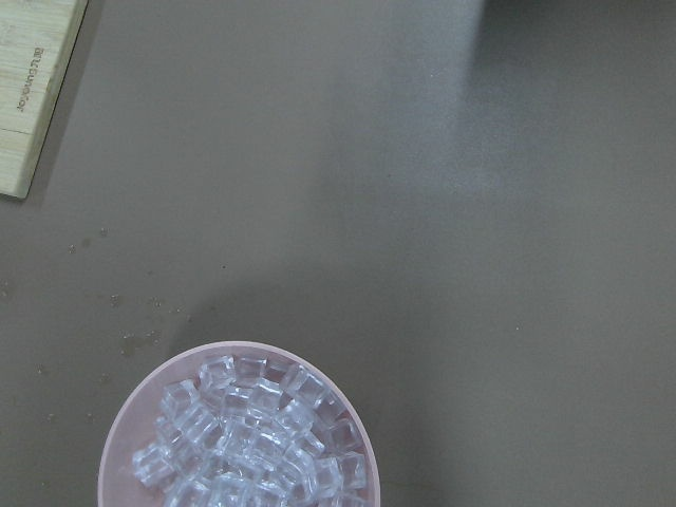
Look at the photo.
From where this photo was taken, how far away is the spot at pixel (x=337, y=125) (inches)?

18.0 in.

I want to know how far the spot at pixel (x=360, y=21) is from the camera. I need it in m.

0.471 m.

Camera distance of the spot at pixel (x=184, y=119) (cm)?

48.6 cm.

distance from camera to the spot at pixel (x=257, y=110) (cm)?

47.4 cm.

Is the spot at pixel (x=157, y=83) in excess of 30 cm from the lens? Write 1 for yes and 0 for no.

1

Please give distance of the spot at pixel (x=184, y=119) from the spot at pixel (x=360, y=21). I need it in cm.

19.8 cm.

